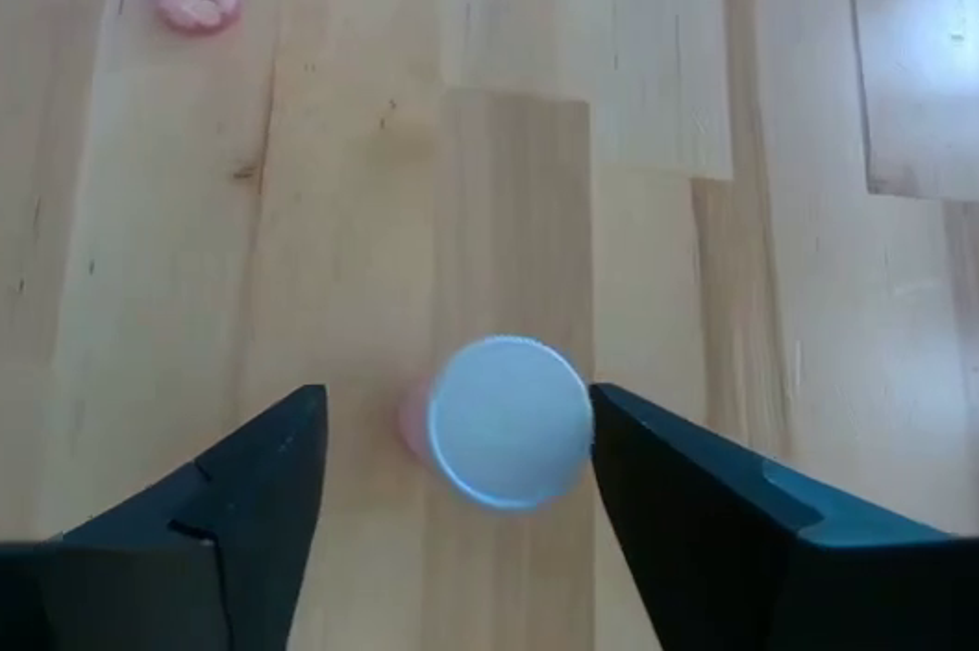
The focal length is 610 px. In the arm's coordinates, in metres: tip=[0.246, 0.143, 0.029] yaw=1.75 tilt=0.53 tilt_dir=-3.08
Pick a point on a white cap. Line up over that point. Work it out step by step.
White cap: at (511, 422)
Where the gripper would land: (476, 423)
Error right in the image: about 0.005 m
Error up in the image: about 0.000 m
Image right, in the arm's axes = (cos(yaw), sin(yaw)) = (cos(1.75), sin(1.75)) = (-0.178, 0.984)
Image up, in the arm's axes = (-sin(yaw), cos(yaw)) = (-0.984, -0.178)
Move = error right * image right + error up * image up = 0.005 * (-0.178, 0.984) + 0.000 * (-0.984, -0.178) = (-0.001, 0.005) m
Goal = tip + move = (0.246, 0.143) + (-0.001, 0.005) = (0.245, 0.148) m
Length of the move = sqrt((-0.001)^2 + 0.005^2) = 0.005 m
Lined up before the move (within 0.02 m)? 0.005 < 0.02, so yes
